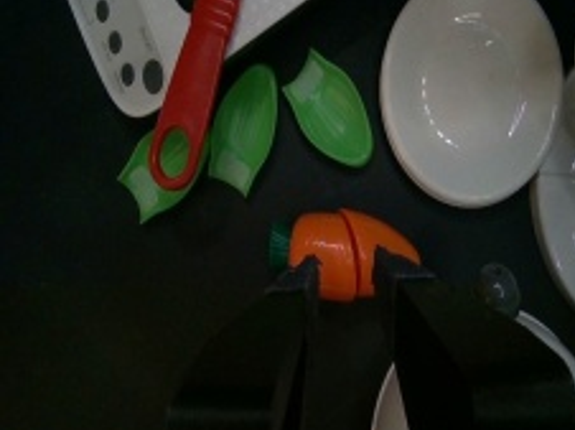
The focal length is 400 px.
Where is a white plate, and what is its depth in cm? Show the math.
Location: (471, 80)
Endpoints: (380, 86), (561, 86)
Apparent size = 561 - 380 = 181 px
True size ≈ 9.5 cm
Distance from the camera = focal length · true size / apparent size = 400 · 9.5 / 181 = 21.0 cm
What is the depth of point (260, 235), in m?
0.239
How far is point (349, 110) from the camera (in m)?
0.227
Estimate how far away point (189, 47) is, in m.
0.205
